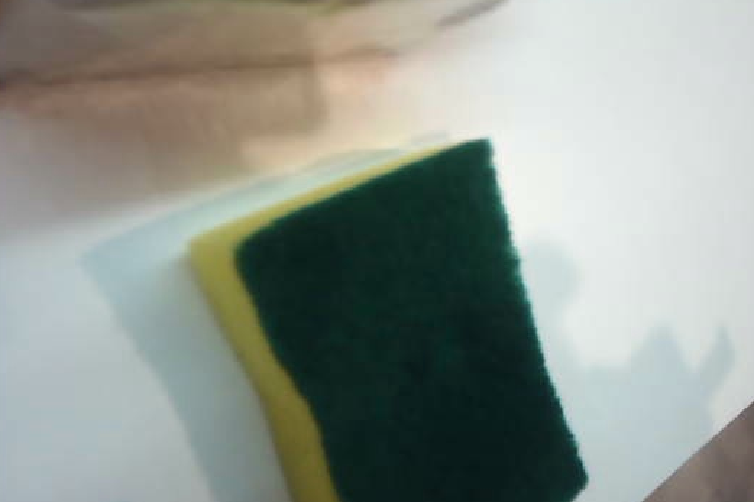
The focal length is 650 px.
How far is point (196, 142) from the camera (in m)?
0.14
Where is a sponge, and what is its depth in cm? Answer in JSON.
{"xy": [366, 297], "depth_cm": 13.8}
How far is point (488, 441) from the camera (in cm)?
16.3
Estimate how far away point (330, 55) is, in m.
0.16
